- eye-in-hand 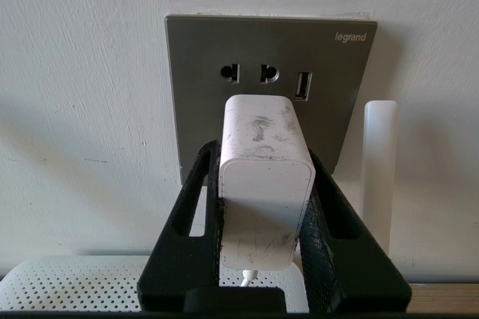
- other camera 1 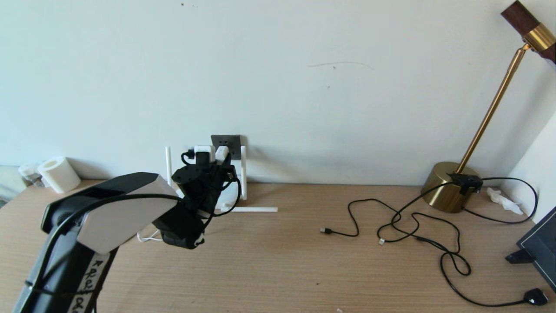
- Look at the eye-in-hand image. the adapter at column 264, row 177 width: 1.2 in.
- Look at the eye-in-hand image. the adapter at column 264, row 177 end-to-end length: 2.9 in.
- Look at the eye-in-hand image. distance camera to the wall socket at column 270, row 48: 5.0 in.
